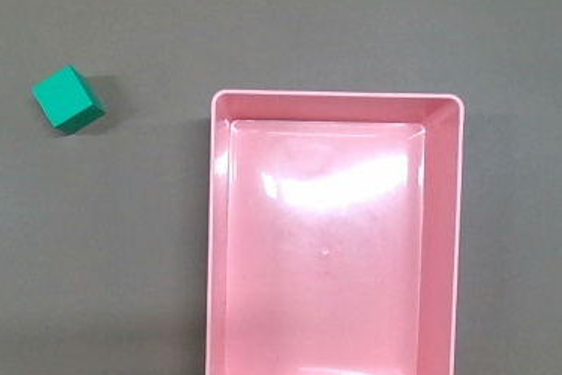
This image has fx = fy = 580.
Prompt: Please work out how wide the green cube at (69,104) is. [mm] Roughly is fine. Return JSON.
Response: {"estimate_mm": 56}

